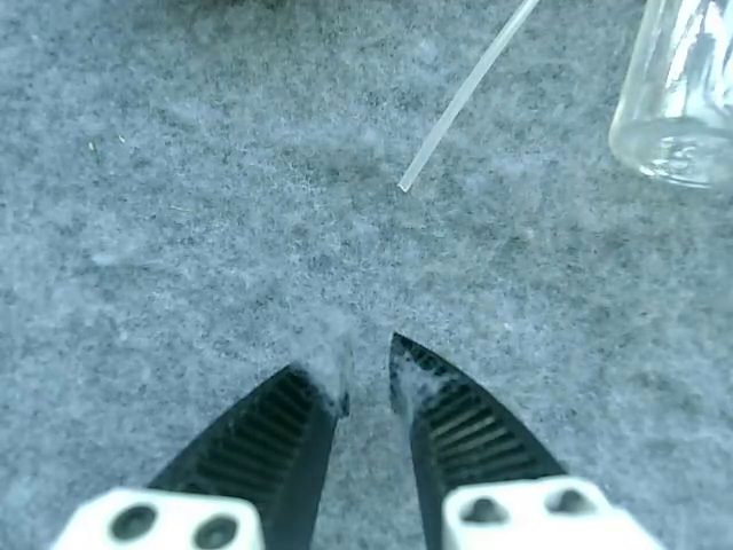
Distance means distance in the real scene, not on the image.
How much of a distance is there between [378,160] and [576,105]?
0.053m

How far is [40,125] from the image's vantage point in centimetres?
13.8

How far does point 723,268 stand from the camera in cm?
12.9

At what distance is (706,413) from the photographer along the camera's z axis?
5.01 inches

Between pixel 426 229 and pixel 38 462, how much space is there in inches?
4.54

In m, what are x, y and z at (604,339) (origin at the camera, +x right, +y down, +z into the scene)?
(0.060, 0.017, 0.129)

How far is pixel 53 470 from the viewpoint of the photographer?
0.431ft

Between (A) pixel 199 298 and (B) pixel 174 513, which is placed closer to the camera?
(B) pixel 174 513

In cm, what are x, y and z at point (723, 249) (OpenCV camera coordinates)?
(9.0, -0.6, 13.0)

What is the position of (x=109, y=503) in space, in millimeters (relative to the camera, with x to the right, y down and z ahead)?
(-36, 32, 72)

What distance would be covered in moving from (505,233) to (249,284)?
6.7cm

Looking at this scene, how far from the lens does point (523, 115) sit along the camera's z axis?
0.438 feet

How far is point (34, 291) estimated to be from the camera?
13.5 centimetres

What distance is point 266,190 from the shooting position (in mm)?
134

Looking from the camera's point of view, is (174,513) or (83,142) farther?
(83,142)

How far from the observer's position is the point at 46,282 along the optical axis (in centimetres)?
13.5

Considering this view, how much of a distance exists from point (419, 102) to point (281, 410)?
0.084m

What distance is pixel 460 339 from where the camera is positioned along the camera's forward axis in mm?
130

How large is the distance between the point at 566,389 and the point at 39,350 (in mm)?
134

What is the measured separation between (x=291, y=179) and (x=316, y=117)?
0.058 ft
